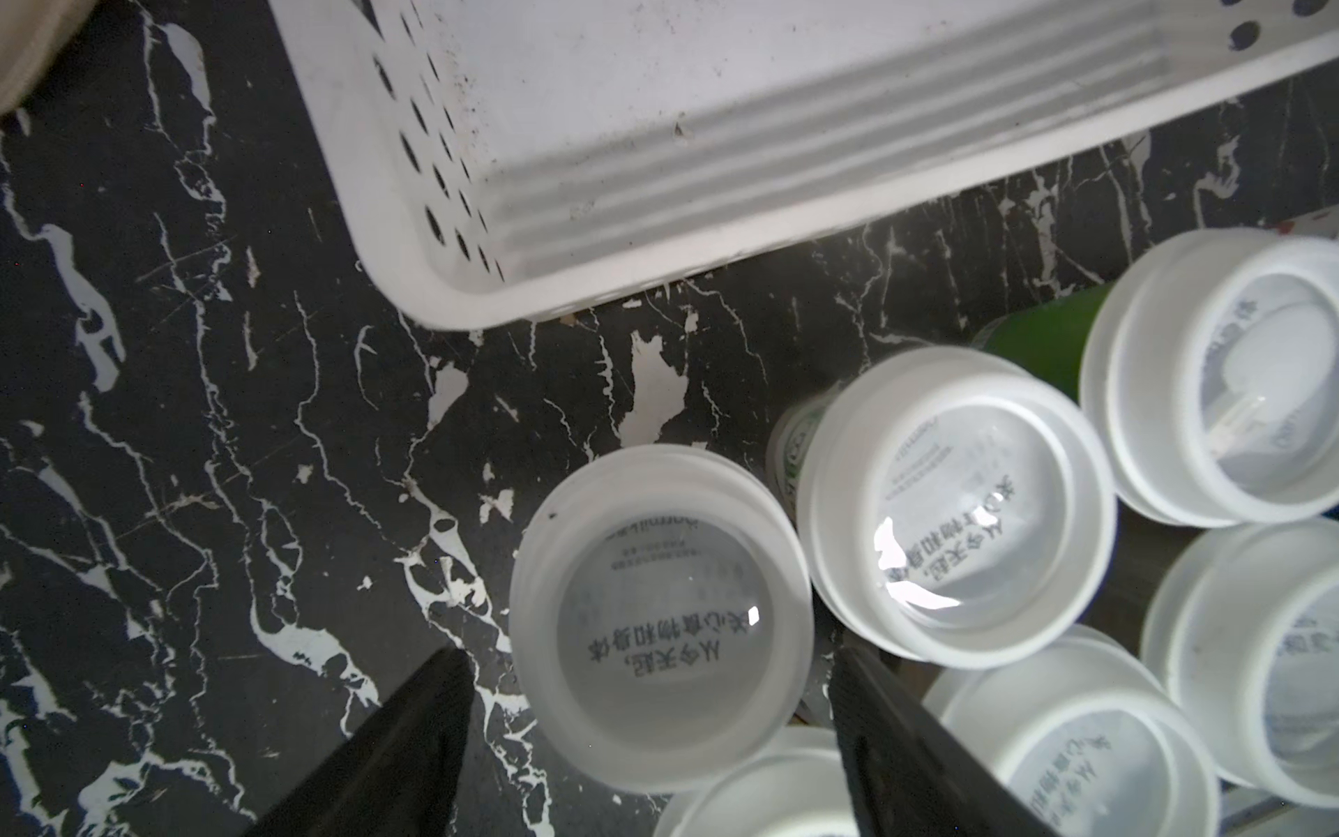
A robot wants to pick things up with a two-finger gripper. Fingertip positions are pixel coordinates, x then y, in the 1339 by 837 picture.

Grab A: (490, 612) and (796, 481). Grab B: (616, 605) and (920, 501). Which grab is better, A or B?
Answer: A

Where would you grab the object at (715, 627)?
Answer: [[488, 608], [809, 515]]

